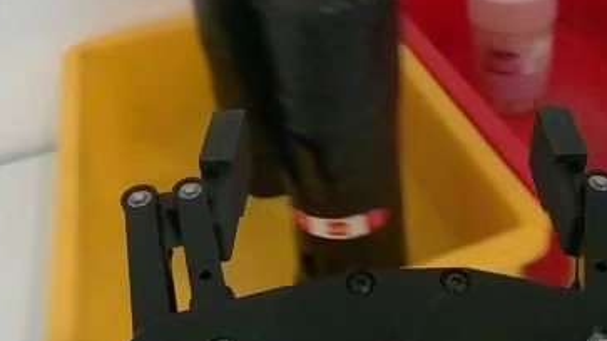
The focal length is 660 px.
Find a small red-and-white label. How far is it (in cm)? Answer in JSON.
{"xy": [340, 221], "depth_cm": 24.4}
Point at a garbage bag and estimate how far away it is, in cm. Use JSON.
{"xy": [328, 89], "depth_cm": 21.2}
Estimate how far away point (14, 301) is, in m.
0.321
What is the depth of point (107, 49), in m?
0.380
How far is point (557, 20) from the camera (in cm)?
48.9
